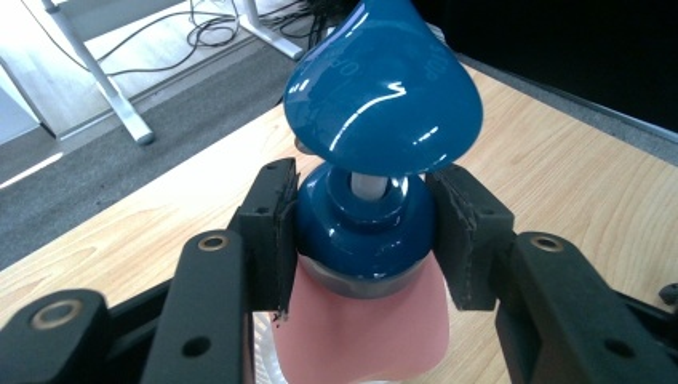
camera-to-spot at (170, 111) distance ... 146 centimeters.
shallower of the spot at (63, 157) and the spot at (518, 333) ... The spot at (518, 333).
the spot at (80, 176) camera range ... 127 centimeters.
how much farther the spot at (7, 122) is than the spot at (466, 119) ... 130 centimeters.
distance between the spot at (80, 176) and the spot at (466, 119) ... 155 centimeters.
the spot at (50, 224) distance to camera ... 116 centimeters.
